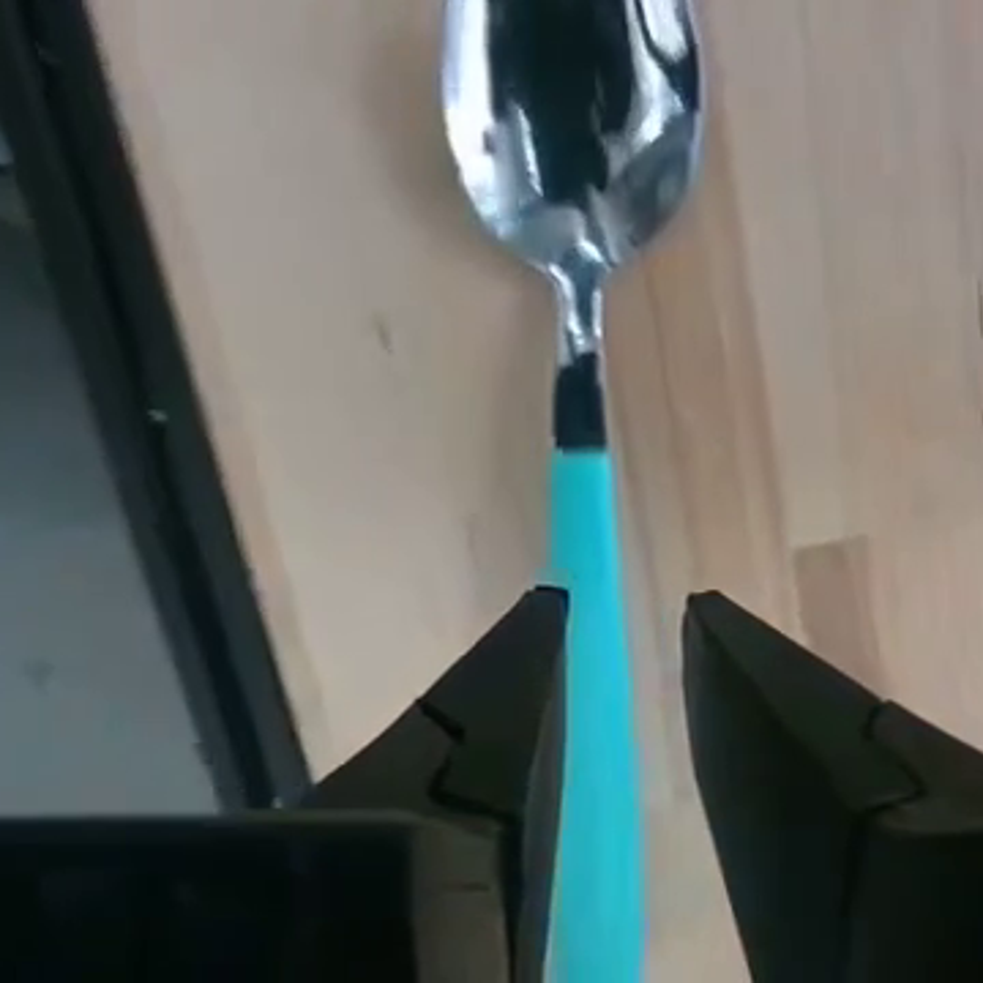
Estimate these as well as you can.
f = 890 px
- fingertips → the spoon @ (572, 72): 8.7 centimeters
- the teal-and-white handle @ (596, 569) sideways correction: Left 0.3 centimeters
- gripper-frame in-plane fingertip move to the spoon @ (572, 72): Left 0.8 centimeters / up 6.8 centimeters
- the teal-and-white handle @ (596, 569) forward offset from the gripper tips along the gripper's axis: 4.5 centimeters
